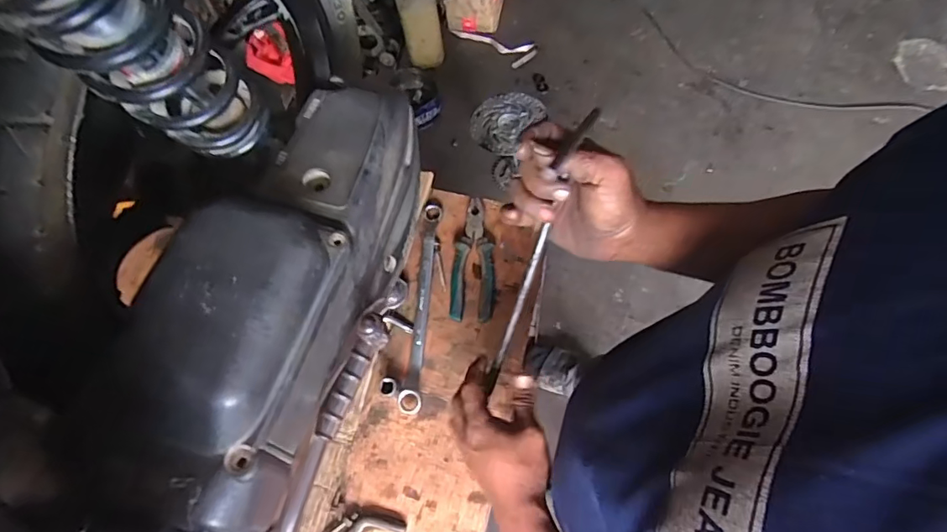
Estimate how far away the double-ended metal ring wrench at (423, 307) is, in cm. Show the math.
Edges: (431, 199), (407, 414)
Real span parallel to the image plane ≈ 28.9 cm
Span in pixels = √((431 − 407)² + (414 − 199)²) = 216 px
Focal length ≈ 510 px
Depth = focal length × real span ÷ span in pixels = 510 × 28.9 ÷ 216 = 68.2 cm
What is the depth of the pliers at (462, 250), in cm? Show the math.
Edges: (482, 200), (478, 318)
Real span parallel to the image plane ≈ 16.1 cm
Span in pixels = √((482 − 478)² + (318 − 200)²) = 118 px
Depth = focal length × real span ÷ span in pixels = 510 × 16.1 ÷ 118 = 69.6 cm
